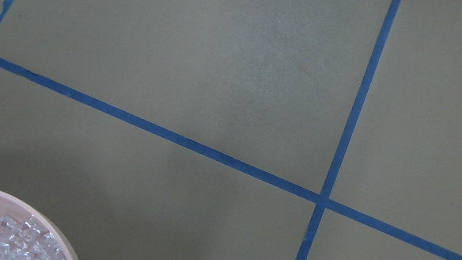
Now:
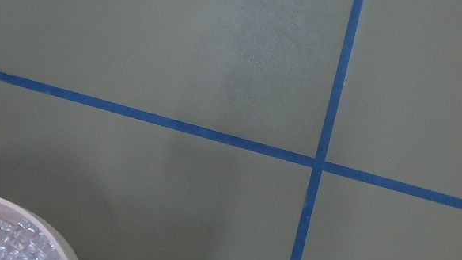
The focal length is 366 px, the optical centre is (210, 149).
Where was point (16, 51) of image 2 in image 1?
[42, 51]
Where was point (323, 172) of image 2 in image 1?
[326, 209]
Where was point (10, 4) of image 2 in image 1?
[43, 3]
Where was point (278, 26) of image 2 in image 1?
[299, 62]
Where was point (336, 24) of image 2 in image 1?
[355, 68]
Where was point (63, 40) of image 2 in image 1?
[90, 47]
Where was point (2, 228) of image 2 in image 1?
[8, 225]
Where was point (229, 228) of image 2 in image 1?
[228, 252]
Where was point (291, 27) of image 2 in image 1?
[312, 65]
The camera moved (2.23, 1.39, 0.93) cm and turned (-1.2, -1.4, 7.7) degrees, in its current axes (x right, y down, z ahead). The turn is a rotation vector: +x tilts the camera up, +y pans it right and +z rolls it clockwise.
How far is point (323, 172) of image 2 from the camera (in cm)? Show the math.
Same point in image 1: (326, 209)
Lens distortion: small
With the camera's turn undone = (326, 209) rotated by (1.2, 1.4, -7.7) degrees = (342, 185)
Parallax in x = 342 − 323 = 19 px
Pixels from centre = 342 − 210 = 132 px
Depth = (focal length × move right − pixels from centre × move ahead) ÷ parallax = (366 × 2.23 − 132 × 0.93) ÷ 19 = (816.18 − 122.76) ÷ 19 = 693.42 ÷ 19 = 36.5 cm
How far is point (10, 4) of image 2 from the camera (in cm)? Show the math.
Same point in image 1: (43, 3)
Lens distortion: small
With the camera's turn undone = (43, 3) rotated by (1.2, 1.4, -7.7) degrees = (34, 19)
Parallax in x = 34 − 10 = 24 px
Pixels from centre = 34 − 210 = -176 px
Depth = (focal length × move right − pixels from centre × move ahead) ÷ parallax = (366 × 2.23 − (-176) × 0.93) ÷ 24 = (816.18 − (-163.68)) ÷ 24 = 979.86 ÷ 24 = 40.8 cm
